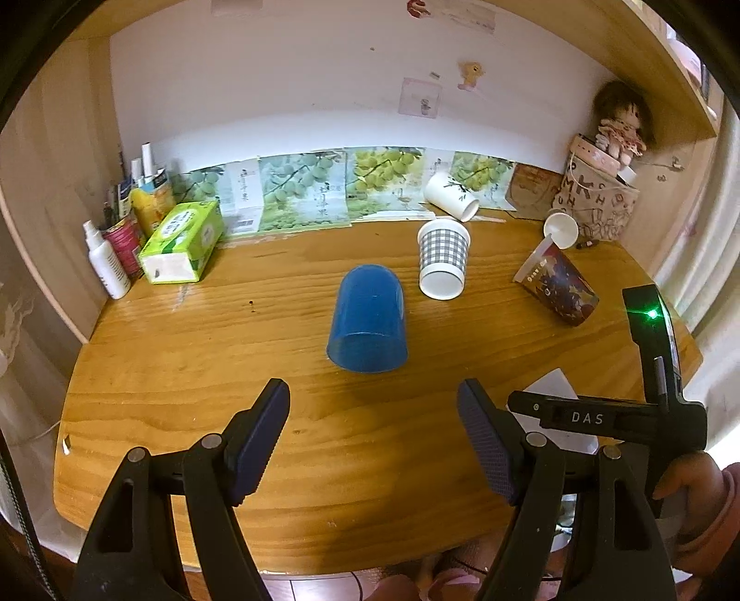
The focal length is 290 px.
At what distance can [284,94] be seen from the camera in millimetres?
341

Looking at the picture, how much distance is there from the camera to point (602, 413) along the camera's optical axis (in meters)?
0.114

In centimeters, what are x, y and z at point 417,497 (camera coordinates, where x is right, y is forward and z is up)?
(3.8, 19.1, -15.2)

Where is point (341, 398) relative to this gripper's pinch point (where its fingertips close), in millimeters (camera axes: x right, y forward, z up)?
(-26, 118, -46)

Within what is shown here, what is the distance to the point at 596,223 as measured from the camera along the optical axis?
47.1 centimetres

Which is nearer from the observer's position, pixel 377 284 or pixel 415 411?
pixel 415 411

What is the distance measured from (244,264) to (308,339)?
0.533ft

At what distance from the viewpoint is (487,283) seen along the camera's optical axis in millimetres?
365

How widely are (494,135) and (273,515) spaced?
2.161ft

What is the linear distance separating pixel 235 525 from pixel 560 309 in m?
0.388

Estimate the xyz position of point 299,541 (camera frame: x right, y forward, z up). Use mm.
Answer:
(-55, 160, -179)

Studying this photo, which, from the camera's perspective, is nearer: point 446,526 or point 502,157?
point 446,526

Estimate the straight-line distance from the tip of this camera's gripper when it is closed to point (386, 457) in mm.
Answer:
122

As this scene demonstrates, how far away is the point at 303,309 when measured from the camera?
317 mm

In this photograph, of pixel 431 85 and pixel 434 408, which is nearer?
pixel 434 408

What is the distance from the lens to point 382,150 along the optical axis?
0.450 meters

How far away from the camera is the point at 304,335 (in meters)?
0.293

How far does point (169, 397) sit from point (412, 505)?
0.253 m

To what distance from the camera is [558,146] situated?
46.5cm

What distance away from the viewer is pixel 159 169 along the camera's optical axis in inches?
12.89

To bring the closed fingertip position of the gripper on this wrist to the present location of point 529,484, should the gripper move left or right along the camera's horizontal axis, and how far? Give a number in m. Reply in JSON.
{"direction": "right", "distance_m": 0.041}

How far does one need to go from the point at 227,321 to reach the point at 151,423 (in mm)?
147

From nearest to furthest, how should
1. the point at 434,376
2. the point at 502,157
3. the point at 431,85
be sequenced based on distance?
the point at 434,376 < the point at 431,85 < the point at 502,157

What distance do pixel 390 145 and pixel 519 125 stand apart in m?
0.279

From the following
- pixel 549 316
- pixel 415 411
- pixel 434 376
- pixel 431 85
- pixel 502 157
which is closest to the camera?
pixel 415 411

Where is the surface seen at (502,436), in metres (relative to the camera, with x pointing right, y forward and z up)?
(0.041, 0.076, -0.040)

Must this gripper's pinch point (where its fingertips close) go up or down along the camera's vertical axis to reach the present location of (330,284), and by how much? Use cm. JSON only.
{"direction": "up", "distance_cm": 6.5}
